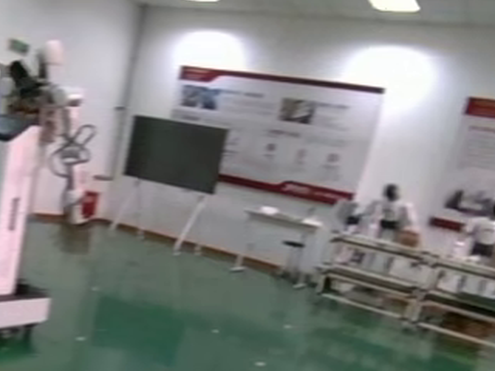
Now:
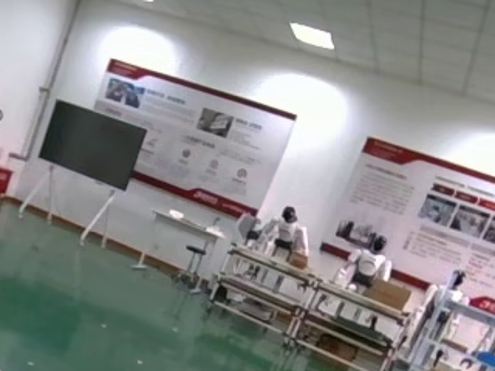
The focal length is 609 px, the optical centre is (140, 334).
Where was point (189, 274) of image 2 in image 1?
[290, 270]
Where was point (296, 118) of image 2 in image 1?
[384, 91]
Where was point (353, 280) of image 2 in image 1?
[473, 251]
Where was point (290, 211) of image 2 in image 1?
[392, 188]
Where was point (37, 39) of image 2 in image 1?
[107, 60]
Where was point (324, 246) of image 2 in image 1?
[433, 221]
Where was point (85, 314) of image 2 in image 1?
[194, 322]
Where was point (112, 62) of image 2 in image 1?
[183, 69]
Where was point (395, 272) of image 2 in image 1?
out of view
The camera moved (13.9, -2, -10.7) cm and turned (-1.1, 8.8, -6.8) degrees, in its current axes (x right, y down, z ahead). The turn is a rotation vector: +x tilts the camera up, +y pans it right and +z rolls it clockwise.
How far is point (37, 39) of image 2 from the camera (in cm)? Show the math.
Match in image 1: (107, 60)
Lens distortion: small
With the camera's turn undone = (107, 60) rotated by (1.1, -8.8, 6.8) degrees = (46, 34)
Shift in x = 46 − 37 = 9 px, too small to triangulate
Estimated depth ≈ 791.3 cm
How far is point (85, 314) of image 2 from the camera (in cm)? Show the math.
Match in image 1: (194, 322)
Lens distortion: small
With the camera's turn undone = (194, 322) rotated by (1.1, -8.8, 6.8) degrees = (102, 311)
Shift in x = 102 − 85 = 17 px
Pixels from centre = 102 − 140 = -38 px
Depth = (focal length × move right − pixels from centre × move ahead) ÷ shift = (609 × 13.9 − (-38) × (-10.7)) ÷ 17 = (8465.1 − 406.6) ÷ 17 = 8058.5 ÷ 17 = 474.0 cm
